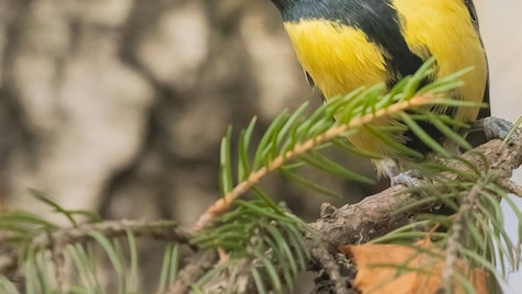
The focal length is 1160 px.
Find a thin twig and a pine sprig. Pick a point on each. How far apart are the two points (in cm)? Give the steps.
Thin twig: at (113, 232), depth ≈ 23.7 cm
Pine sprig: at (330, 131), depth ≈ 25.3 cm
Gap across the image ≈ 4.8 cm
Depth gap = 25.3 - 23.7 = 1.6 cm
Distance = √(gap across the image² + depth gap²) = √(4.8² + 1.6²) = 5.1 cm
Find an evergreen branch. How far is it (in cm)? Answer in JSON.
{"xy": [304, 149], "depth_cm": 25.4}
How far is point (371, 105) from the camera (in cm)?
25.2
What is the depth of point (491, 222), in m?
0.259
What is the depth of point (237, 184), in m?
0.257
